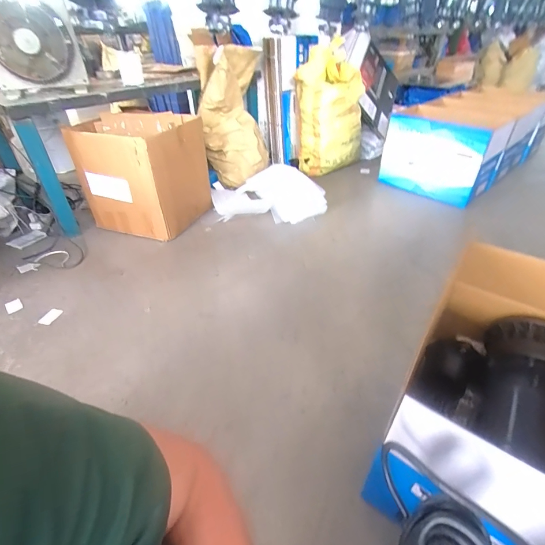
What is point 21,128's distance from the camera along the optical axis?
1.27 metres

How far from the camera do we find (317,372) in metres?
0.87

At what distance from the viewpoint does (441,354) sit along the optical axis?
0.78 m

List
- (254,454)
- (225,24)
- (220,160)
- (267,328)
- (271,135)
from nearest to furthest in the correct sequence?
(254,454), (267,328), (225,24), (220,160), (271,135)

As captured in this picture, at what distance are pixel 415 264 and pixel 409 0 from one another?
68.51 inches

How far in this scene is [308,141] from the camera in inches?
76.89

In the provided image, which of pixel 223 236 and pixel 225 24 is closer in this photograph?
pixel 225 24

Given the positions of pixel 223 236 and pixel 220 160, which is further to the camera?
pixel 220 160

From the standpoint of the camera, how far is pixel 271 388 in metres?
0.83

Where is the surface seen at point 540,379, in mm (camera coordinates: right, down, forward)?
(543, 217, 650)

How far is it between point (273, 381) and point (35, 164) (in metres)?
1.41

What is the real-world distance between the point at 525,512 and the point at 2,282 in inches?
63.94

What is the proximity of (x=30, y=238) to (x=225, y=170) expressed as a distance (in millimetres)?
1037

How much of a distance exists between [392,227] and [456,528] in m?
1.28

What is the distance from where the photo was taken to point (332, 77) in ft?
6.13

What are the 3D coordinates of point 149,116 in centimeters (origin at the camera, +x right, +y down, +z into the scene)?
(-57.2, -72.9, 149.9)

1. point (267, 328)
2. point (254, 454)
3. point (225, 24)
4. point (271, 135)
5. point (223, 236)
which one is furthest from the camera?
point (271, 135)

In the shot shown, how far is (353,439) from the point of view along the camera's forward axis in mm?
715

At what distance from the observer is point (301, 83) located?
1.74m

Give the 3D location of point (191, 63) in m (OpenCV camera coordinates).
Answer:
(-0.521, -1.354, 2.079)

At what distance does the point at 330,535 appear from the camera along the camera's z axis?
604mm

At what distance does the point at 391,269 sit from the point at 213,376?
0.74 meters

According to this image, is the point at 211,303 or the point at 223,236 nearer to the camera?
the point at 211,303
